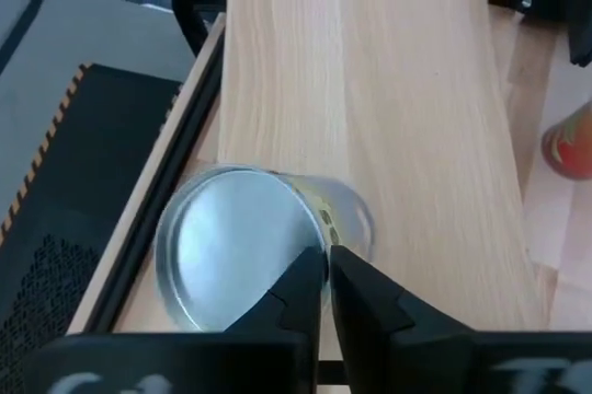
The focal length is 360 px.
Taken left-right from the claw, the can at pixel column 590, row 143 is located 25 centimeters to the right.
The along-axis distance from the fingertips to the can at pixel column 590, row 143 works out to 21 centimeters.
